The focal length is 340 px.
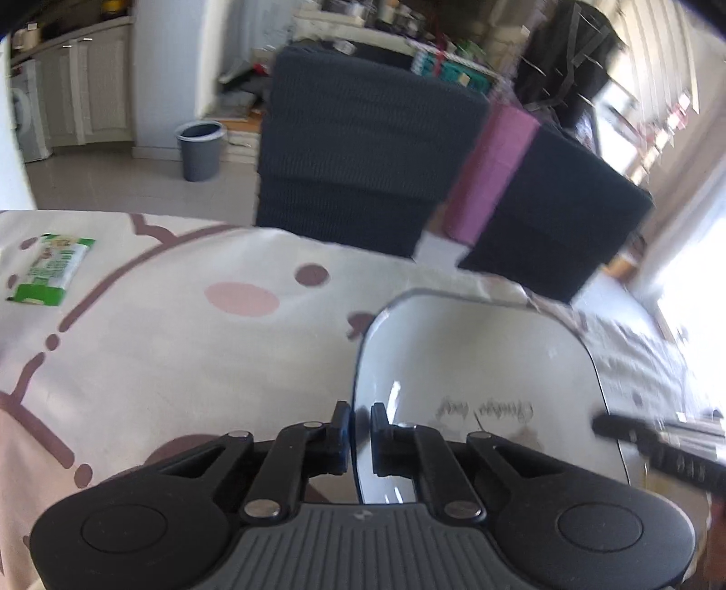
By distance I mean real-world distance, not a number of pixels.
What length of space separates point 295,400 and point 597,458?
0.205m

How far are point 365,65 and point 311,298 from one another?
0.441 meters

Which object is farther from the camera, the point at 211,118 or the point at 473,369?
the point at 211,118

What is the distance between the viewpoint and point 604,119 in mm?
1168

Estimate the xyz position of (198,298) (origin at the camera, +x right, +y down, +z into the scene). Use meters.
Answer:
(-0.113, -0.023, 0.216)

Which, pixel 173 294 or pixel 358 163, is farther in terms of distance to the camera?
pixel 358 163

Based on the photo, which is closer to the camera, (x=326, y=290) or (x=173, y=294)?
(x=173, y=294)

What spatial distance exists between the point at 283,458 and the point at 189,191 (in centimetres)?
170.8

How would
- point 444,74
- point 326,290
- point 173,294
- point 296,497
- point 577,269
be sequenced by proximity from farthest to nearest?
1. point 444,74
2. point 577,269
3. point 326,290
4. point 173,294
5. point 296,497

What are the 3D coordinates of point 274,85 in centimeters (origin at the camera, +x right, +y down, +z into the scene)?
(-14.1, -39.8, 42.9)

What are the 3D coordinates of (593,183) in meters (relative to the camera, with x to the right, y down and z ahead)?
(0.522, -0.335, 0.581)

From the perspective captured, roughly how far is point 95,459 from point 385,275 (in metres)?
0.247

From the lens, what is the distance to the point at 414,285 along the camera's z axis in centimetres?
27.4

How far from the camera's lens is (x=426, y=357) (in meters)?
0.197

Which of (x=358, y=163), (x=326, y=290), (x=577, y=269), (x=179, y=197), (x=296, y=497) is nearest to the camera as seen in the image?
(x=296, y=497)

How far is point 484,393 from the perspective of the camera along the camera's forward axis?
0.671 feet

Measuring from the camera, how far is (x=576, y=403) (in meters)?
0.198

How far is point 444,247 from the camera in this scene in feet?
5.295

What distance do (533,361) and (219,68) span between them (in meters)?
2.052

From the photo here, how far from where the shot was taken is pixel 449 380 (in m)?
0.200

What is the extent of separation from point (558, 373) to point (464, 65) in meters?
1.604

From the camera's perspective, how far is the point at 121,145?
4.745 ft

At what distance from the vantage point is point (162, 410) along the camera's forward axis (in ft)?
0.552
